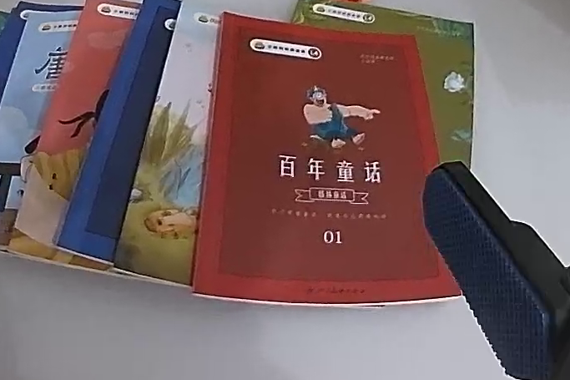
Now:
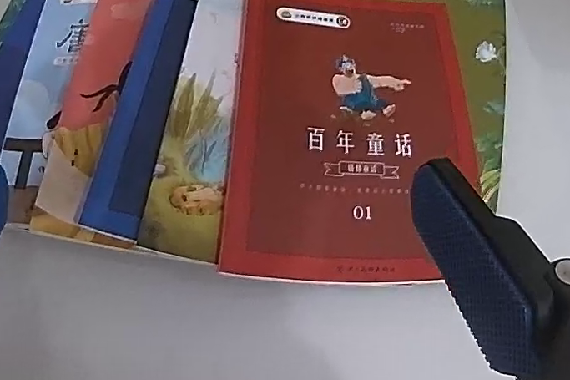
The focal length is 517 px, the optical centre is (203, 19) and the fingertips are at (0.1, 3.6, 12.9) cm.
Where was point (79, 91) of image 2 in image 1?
[57, 117]
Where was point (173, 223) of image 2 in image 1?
[148, 246]
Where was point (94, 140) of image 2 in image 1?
[72, 165]
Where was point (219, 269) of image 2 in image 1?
[194, 290]
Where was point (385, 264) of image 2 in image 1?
[355, 286]
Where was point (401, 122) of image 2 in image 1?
[370, 150]
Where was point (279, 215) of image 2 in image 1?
[251, 239]
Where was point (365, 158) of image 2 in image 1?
[335, 184]
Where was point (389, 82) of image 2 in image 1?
[359, 111]
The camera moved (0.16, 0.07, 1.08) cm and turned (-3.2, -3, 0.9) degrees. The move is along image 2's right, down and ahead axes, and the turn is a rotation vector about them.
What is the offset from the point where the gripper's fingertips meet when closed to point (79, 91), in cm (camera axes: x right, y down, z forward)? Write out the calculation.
Match in image 1: (57, 117)
Lens distortion: small
Corrected for the turn = (57, 117) rotated by (3.2, 3, -0.9) degrees = (88, 88)
Shift in x = 88 - 79 = 9 px, too small to triangulate
Depth by eye ≈ 34.9 cm
Right of the camera ≈ -8.6 cm
Down from the camera ≈ 5.0 cm
Offset = (right, down, depth) - fingertips = (-8.6, 5.0, 34.9) - (0.1, 3.6, 12.9) = (-8.7, 1.4, 22.0) cm
Is that point where the fingertips would close? no
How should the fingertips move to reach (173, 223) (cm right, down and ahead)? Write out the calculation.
Match in image 1: (148, 246)
Lens distortion: too large to triangulate
Depth by eye ≈ 28.6 cm
Right of the camera ≈ -1.8 cm
Down from the camera ≈ 11.9 cm
Offset = (right, down, depth) - fingertips = (-1.8, 11.9, 28.6) - (0.1, 3.6, 12.9) = (-1.9, 8.3, 15.7) cm
Is that point where the fingertips would close? no
